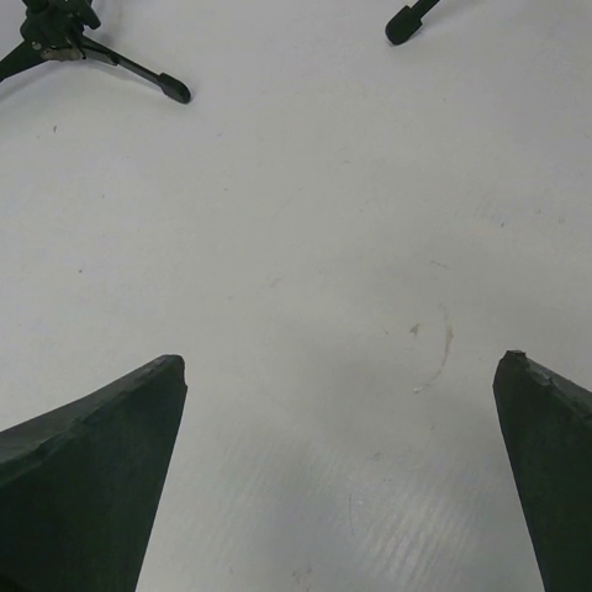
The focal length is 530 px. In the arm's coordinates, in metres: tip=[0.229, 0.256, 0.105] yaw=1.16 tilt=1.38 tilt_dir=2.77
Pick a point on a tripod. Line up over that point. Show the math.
Tripod: pixel (54, 42)
Where the gripper would land: (393, 440)
Gap right in the picture: about -0.225 m
Gap up in the picture: about 0.288 m
Picture right, in the arm's axes = (cos(yaw), sin(yaw)) = (cos(1.16), sin(1.16)) = (0.399, 0.917)
Picture up, in the arm's axes = (-sin(yaw), cos(yaw)) = (-0.917, 0.399)
Move = gap right * picture right + gap up * picture up = -0.225 * (0.399, 0.917) + 0.288 * (-0.917, 0.399) = (-0.354, -0.091) m
Goal = tip + move = (0.229, 0.256) + (-0.354, -0.091) = (-0.125, 0.165) m
Distance to move = sqrt((-0.354)^2 + (-0.091)^2) = 0.366 m
Lined up to begin with (within 0.02 m)? 0.366 >= 0.02, so no
